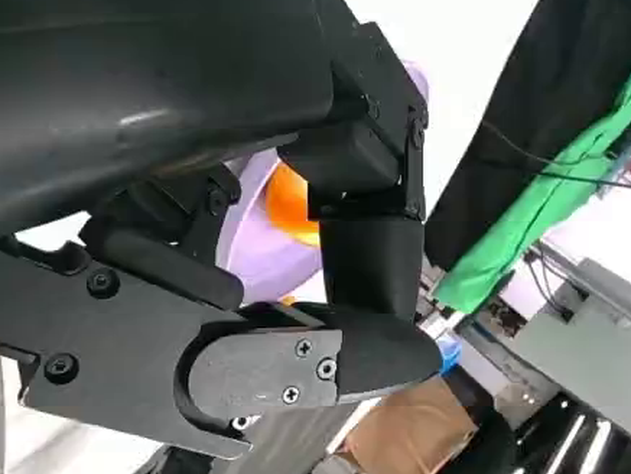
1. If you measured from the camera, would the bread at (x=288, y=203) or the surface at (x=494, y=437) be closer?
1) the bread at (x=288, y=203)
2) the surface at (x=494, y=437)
1
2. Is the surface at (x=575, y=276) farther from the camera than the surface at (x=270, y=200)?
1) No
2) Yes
2
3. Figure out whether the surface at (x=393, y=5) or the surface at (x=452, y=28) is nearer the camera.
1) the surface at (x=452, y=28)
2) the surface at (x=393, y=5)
2
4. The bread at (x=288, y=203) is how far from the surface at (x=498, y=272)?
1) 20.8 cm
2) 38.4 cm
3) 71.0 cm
3
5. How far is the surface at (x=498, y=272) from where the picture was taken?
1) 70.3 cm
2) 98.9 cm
2
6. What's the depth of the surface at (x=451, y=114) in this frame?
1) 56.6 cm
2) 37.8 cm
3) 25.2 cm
1
